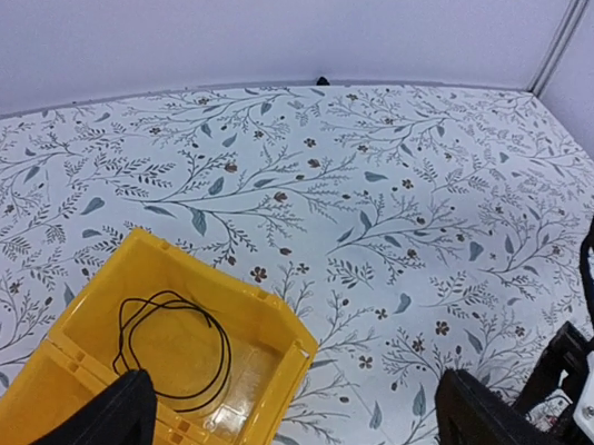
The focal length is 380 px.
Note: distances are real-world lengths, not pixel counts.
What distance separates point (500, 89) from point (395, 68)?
283 millimetres

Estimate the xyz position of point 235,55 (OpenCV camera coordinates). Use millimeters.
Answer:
(-97, -262, 551)

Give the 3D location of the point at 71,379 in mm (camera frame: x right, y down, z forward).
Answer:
(-189, 135, 263)

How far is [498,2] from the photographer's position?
566 millimetres

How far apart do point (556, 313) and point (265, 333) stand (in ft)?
1.181

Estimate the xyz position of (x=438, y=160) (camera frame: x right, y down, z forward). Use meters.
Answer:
(0.208, -0.089, 0.524)

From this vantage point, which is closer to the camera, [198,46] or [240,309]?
[240,309]

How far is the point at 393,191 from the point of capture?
1.551ft

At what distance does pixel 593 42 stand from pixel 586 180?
327 mm

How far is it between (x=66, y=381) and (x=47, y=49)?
18.19 inches

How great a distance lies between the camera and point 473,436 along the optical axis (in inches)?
2.91

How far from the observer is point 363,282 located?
0.388 m

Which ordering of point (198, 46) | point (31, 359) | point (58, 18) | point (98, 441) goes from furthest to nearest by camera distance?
point (198, 46) > point (58, 18) > point (31, 359) > point (98, 441)

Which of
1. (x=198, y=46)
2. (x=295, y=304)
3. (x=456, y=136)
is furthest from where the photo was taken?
(x=456, y=136)

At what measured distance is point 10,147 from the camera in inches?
16.87

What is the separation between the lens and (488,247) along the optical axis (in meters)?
0.438

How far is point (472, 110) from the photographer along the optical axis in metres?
0.631

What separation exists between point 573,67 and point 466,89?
303mm

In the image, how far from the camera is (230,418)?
0.288 metres

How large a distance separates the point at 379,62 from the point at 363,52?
0.144ft

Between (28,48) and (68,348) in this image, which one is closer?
(68,348)

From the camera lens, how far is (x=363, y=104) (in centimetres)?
58.2

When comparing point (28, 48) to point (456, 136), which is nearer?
point (28, 48)
